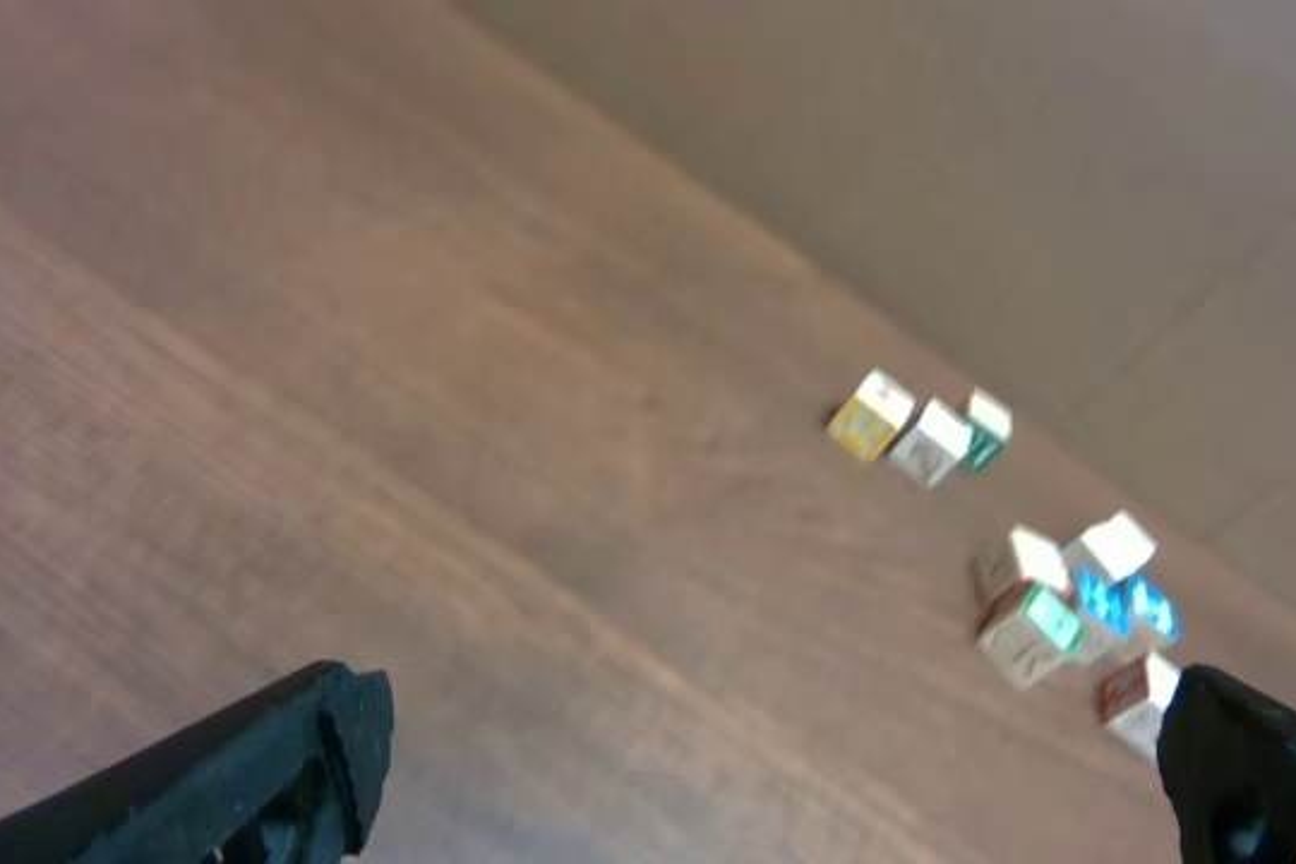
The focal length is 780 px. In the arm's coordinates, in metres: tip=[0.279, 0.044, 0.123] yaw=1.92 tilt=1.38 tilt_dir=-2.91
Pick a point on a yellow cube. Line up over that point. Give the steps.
Yellow cube: at (870, 421)
Spot straight below the gripper: below the image
Error right in the image ≈ 0.141 m
Error up in the image ≈ 0.271 m
Image right, in the arm's axes = (cos(yaw), sin(yaw)) = (cos(1.92), sin(1.92)) = (-0.342, 0.940)
Image up, in the arm's axes = (-sin(yaw), cos(yaw)) = (-0.940, -0.342)
Move = error right × image right + error up × image up = 0.141 × (-0.342, 0.940) + 0.271 × (-0.940, -0.342) = (-0.303, 0.040) m
Goal = tip + move = (0.279, 0.044) + (-0.303, 0.040) = (-0.024, 0.084) m
Length of the move = √((-0.303)² + 0.040²) = 0.306 m
Lined up before moving (within 0.02 m)? 0.306 ≥ 0.02, so no
